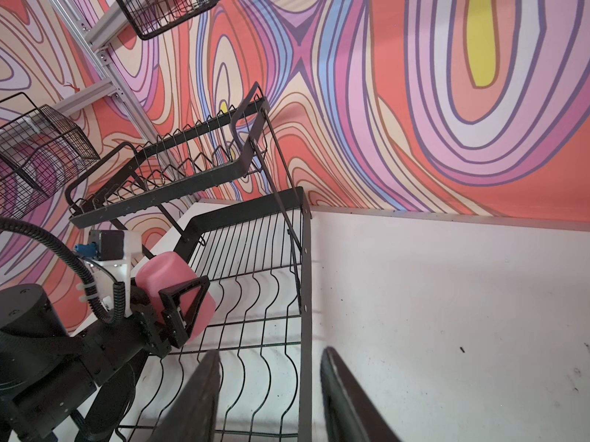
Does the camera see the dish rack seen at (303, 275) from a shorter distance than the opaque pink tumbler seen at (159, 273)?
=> No.
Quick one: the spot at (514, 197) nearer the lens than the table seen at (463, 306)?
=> No.
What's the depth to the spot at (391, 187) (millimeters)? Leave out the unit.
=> 480
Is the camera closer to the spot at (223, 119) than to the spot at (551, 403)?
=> No.
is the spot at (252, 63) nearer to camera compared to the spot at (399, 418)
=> No.
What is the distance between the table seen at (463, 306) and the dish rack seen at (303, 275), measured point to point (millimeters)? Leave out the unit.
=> 196
